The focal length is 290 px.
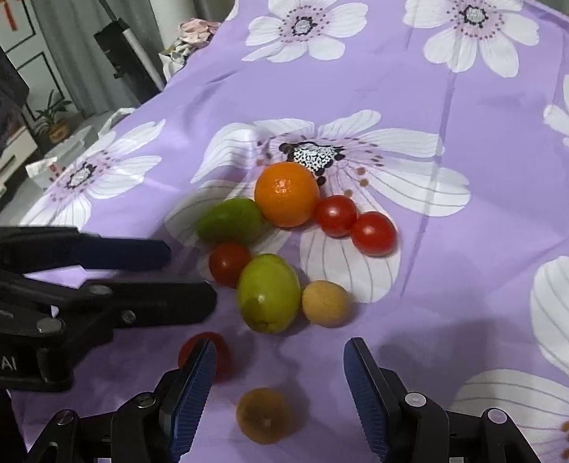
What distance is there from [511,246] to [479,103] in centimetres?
25.2

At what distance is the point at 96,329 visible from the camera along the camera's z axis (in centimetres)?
8.2

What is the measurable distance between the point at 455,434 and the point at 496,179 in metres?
0.221

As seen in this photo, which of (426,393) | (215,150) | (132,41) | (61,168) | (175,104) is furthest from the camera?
(132,41)

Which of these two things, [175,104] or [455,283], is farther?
[175,104]

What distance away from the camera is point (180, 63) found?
22.52 inches

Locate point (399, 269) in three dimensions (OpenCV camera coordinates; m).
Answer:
(0.070, 0.022, 0.167)

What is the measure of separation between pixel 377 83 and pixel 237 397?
1.283 ft

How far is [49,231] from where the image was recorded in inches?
4.76

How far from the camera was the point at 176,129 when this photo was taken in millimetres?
319

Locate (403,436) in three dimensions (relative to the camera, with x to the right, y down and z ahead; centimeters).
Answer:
(3.3, 5.4, 5.9)

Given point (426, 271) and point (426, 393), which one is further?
point (426, 271)

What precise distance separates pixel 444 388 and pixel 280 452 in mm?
87

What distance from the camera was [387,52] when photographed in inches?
15.81

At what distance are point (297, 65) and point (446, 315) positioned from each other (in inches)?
16.97

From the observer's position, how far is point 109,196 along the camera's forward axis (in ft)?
0.862

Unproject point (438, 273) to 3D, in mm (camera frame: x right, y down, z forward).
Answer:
(93, 23, 158)

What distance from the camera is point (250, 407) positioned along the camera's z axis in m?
0.110

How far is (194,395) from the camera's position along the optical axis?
7.9 centimetres

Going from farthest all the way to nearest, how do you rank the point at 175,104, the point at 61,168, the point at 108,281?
the point at 61,168 > the point at 175,104 > the point at 108,281

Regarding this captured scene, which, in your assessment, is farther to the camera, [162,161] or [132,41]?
[132,41]

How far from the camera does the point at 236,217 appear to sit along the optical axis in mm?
183

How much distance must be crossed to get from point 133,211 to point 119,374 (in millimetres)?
152
